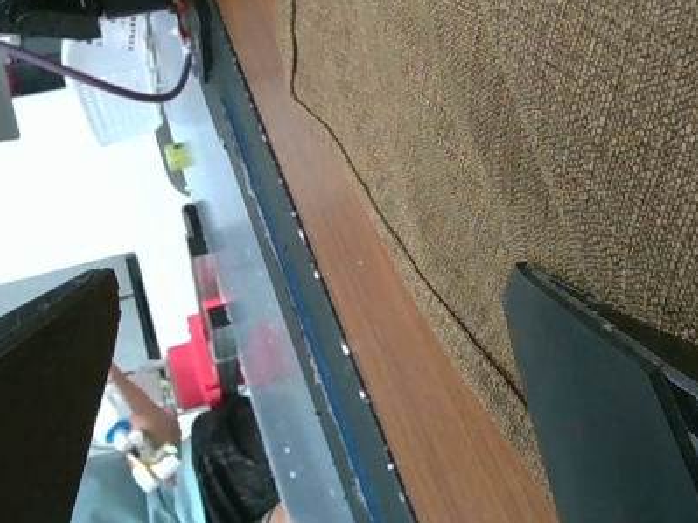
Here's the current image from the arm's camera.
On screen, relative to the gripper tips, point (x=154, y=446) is lower.
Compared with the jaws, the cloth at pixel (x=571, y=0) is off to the right.
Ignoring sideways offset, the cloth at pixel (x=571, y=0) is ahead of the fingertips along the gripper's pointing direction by 1 cm.
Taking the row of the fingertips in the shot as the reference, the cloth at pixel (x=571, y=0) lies above it.
